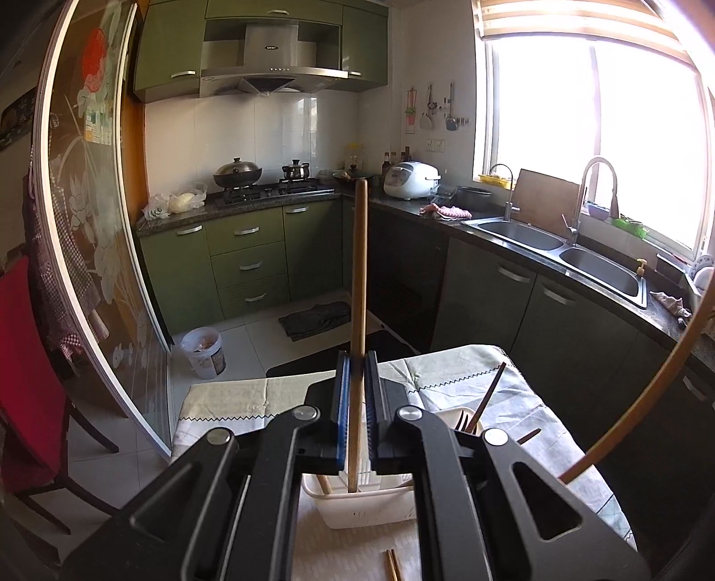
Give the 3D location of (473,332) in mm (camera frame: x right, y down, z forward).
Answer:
(493, 165, 1063)

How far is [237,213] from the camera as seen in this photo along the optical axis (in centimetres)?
141.5

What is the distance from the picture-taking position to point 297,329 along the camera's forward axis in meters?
1.741

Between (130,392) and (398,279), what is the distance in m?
1.329

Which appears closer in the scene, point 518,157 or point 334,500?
point 334,500

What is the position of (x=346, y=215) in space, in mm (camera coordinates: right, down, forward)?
(-59, -498, 1726)

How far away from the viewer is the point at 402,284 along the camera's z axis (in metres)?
1.412

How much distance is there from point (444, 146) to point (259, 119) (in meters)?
1.340

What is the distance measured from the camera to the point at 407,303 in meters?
1.415

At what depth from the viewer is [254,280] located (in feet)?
5.449

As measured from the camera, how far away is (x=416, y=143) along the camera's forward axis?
1.705m

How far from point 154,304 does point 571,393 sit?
2.094 metres

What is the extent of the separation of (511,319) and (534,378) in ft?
0.808

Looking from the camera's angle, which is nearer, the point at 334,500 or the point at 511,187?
the point at 334,500

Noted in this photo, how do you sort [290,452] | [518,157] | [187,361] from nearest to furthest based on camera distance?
[290,452], [518,157], [187,361]

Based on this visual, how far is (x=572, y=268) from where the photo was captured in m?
0.690

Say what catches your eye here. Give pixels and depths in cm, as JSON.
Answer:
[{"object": "white holder", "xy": [358, 510], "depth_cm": 17.4}]

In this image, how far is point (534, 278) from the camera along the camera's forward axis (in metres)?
0.766
